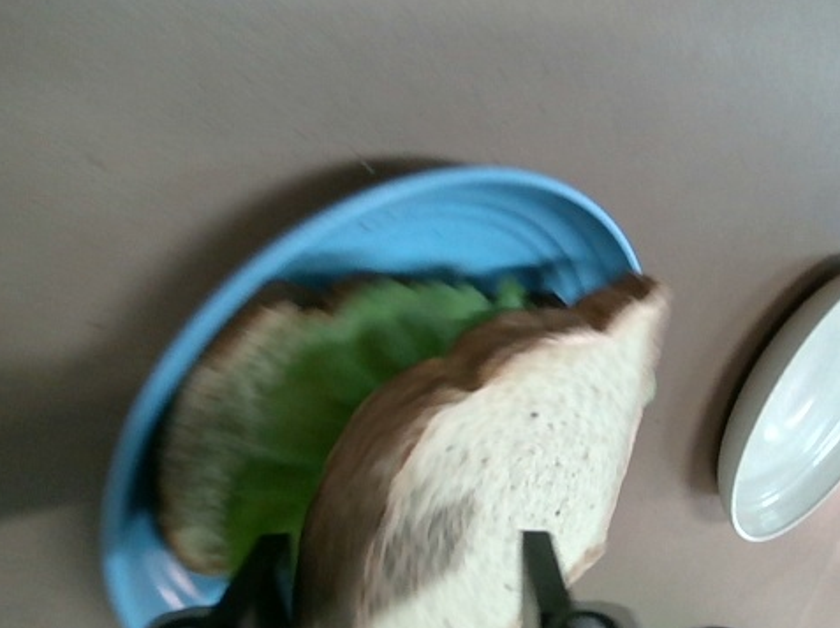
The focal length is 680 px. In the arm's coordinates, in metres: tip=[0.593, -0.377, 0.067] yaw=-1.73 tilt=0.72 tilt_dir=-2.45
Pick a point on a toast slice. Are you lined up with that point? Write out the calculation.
Toast slice: at (219, 444)
Spot straight below the gripper: (408, 567)
Gap right in the image: about -0.028 m
Gap up in the image: about 0.020 m
Image right, in the arm's axes = (cos(yaw), sin(yaw)) = (cos(-1.73), sin(-1.73)) = (-0.159, -0.987)
Image up, in the arm's axes = (-sin(yaw), cos(yaw)) = (0.987, -0.159)
Move = gap right * image right + gap up * image up = -0.028 * (-0.159, -0.987) + 0.020 * (0.987, -0.159) = (0.024, 0.024) m
New position = tip + move = (0.593, -0.377) + (0.024, 0.024) = (0.617, -0.353) m
Distance to move = sqrt(0.024^2 + 0.024^2) = 0.034 m
Lined up (within 0.02 m)? 0.034 >= 0.02, so no
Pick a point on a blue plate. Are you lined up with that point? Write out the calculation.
Blue plate: at (464, 204)
Spot straight below the gripper: (408, 567)
Gap right in the image: about 0.059 m
Gap up in the image: about 0.059 m
Image right, in the arm's axes = (cos(yaw), sin(yaw)) = (cos(-1.73), sin(-1.73)) = (-0.159, -0.987)
Image up, in the arm's axes = (-sin(yaw), cos(yaw)) = (0.987, -0.159)
Move = gap right * image right + gap up * image up = 0.059 * (-0.159, -0.987) + 0.059 * (0.987, -0.159) = (0.049, -0.068) m
New position = tip + move = (0.593, -0.377) + (0.049, -0.068) = (0.642, -0.445) m
Distance to move = sqrt(0.049^2 + (-0.068)^2) = 0.084 m
Lined up (within 0.02 m)? 0.084 >= 0.02, so no
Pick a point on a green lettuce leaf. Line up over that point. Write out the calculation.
Green lettuce leaf: at (342, 391)
Spot straight below the gripper: (408, 567)
Gap right in the image: about 0.005 m, ignoring height (the point only appears left of the landing spot because of the viewpoint)
Gap up in the image: about 0.025 m
Image right, in the arm's axes = (cos(yaw), sin(yaw)) = (cos(-1.73), sin(-1.73)) = (-0.159, -0.987)
Image up, in the arm's axes = (-sin(yaw), cos(yaw)) = (0.987, -0.159)
Move = gap right * image right + gap up * image up = 0.005 * (-0.159, -0.987) + 0.025 * (0.987, -0.159) = (0.024, -0.009) m
New position = tip + move = (0.593, -0.377) + (0.024, -0.009) = (0.617, -0.386) m
Distance to move = sqrt(0.024^2 + (-0.009)^2) = 0.026 m
Already lined up (within 0.02 m)? 0.026 >= 0.02, so no
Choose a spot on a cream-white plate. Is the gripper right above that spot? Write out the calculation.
Cream-white plate: at (825, 398)
Spot straight below the gripper: (408, 567)
Gap right in the image: about 0.360 m
Gap up in the image: about -0.156 m, ignoring height (the point only appears above the landing spot because of the viewpoint)
Image right, in the arm's axes = (cos(yaw), sin(yaw)) = (cos(-1.73), sin(-1.73)) = (-0.159, -0.987)
Image up, in the arm's axes = (-sin(yaw), cos(yaw)) = (0.987, -0.159)
Move = gap right * image right + gap up * image up = 0.360 * (-0.159, -0.987) + (-0.156) * (0.987, -0.159) = (-0.211, -0.331) m
New position = tip + move = (0.593, -0.377) + (-0.211, -0.331) = (0.382, -0.708) m
Distance to move = sqrt((-0.211)^2 + (-0.331)^2) = 0.393 m
Lined up (within 0.02 m)? 0.393 >= 0.02, so no
